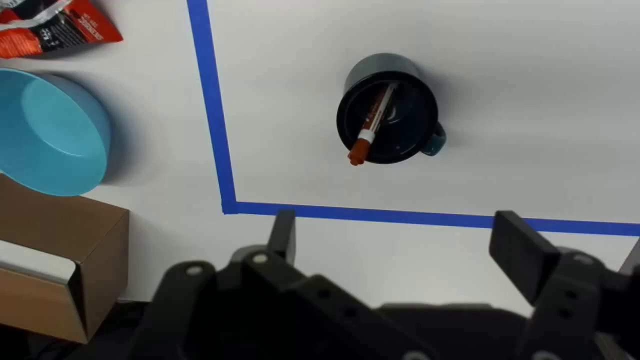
Input: I'd like to know the distance between the spot at <105, 138> and the marker at <372, 125>. Measure in cm. Tell me briefly.
Output: Estimated: 33.9 centimeters.
Input: What's the as-the-crow-flies distance from the spot at <4, 165> to the spot at <169, 209> in cm? Tell me briefly.
Output: ~21.6 centimeters
Input: Depth of the marker at <372, 125> from the viewer in cm? Answer in a sentence.
Output: That's 39.5 centimeters.
Input: Depth reading at the spot at <4, 165> in cm? Answer in a sentence.
Output: That's 49.1 centimeters.
Input: Guess how far the spot at <40, 300> is from the lens. Measure in cm. Tell me briefly.
Output: Maybe 55.5 centimeters.
Input: In the actual world, the spot at <614, 238> is how far from the spot at <337, 40> in cm? Tell me briefly.
Output: Straight line: 50.2 centimeters.
Input: please estimate depth for the spot at <180, 147>
Measure in cm. Answer in a sentence.
Output: I'd say 52.9 centimeters.
